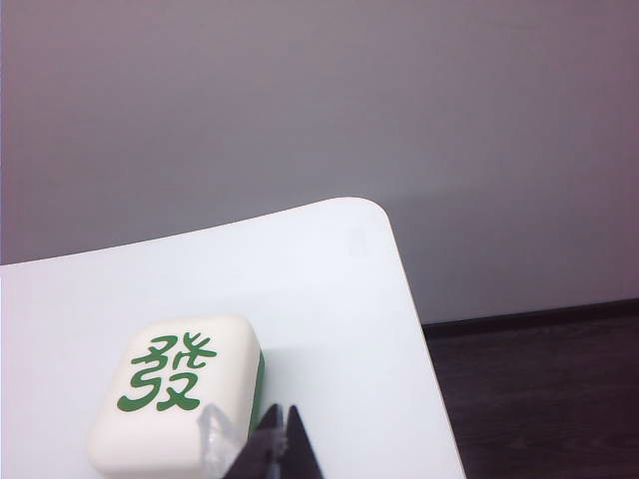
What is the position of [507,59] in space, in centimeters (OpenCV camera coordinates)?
(28.4, -27.8, 71.0)

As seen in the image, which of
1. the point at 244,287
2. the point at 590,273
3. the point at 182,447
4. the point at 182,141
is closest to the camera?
the point at 182,447

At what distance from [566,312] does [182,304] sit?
3.386ft

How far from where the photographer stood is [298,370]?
1.074 ft

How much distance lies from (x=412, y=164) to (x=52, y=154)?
624mm

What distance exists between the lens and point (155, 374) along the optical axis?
0.883 feet

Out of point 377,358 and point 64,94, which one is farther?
point 64,94

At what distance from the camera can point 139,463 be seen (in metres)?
0.24

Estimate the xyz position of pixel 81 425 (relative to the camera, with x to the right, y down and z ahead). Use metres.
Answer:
(-0.170, 0.131, 0.317)

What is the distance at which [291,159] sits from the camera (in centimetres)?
80.3

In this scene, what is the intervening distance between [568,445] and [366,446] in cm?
88.0

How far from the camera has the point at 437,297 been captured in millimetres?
1068

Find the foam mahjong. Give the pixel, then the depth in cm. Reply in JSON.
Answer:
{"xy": [175, 394], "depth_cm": 25.6}

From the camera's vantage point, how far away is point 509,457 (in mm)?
949

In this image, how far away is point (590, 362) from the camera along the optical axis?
1078mm

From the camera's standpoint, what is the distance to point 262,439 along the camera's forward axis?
85 millimetres

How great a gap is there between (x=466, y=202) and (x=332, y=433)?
681mm

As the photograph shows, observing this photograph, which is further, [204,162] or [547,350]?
[547,350]
